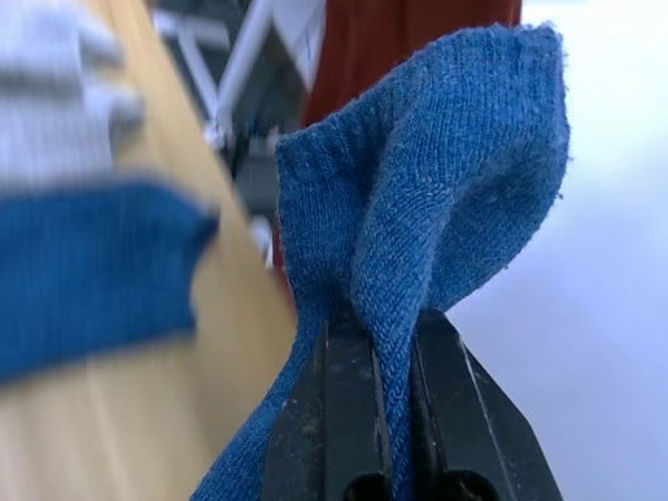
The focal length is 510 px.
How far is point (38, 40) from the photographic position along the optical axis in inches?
10.71

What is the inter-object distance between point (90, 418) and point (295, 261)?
15.7 cm

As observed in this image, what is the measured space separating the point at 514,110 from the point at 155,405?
204mm

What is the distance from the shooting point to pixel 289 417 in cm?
6.6

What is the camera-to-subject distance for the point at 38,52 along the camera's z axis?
0.874 feet

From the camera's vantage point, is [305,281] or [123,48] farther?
[123,48]

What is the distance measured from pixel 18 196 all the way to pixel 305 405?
0.224 m

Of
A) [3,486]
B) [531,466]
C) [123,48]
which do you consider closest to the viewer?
[531,466]

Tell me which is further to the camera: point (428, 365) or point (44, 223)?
point (44, 223)

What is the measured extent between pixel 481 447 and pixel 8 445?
20.9cm

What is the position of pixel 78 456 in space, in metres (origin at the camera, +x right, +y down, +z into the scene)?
(-0.107, 0.086, 0.208)

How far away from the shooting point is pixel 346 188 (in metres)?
0.106

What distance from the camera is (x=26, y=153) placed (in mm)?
243

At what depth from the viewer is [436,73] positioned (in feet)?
0.296

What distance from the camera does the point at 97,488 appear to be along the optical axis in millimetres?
207

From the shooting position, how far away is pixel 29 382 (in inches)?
8.25

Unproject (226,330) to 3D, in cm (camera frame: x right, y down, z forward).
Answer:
(-5.6, 4.2, 26.2)

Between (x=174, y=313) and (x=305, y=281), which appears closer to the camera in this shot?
(x=305, y=281)

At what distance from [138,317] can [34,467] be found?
0.240 ft

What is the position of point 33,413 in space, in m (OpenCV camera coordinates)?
(-0.125, 0.068, 0.207)

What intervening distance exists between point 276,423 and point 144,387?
0.186m

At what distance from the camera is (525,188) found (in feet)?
0.321

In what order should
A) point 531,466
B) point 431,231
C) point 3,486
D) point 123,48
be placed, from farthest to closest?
point 123,48, point 3,486, point 431,231, point 531,466
